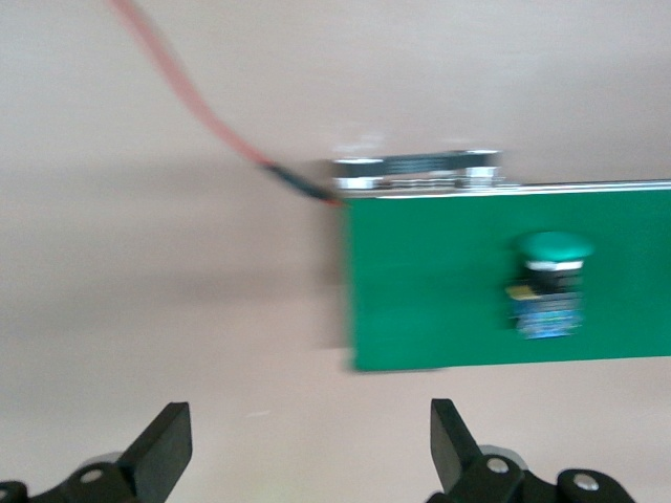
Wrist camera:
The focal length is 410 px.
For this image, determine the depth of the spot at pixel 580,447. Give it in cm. 47.9
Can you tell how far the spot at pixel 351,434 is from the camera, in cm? 45.9
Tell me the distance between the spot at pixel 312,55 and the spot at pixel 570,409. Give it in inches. 18.1
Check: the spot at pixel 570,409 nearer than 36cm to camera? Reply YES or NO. NO
